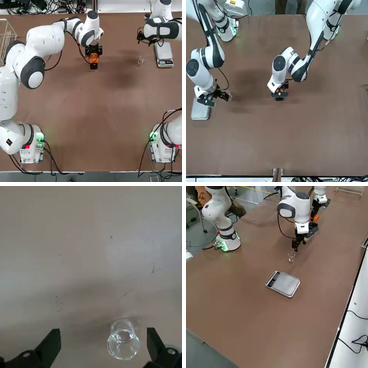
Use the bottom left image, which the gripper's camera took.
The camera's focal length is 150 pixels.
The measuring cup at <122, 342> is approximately 59 millimetres in width.
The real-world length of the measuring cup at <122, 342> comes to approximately 84 millimetres.
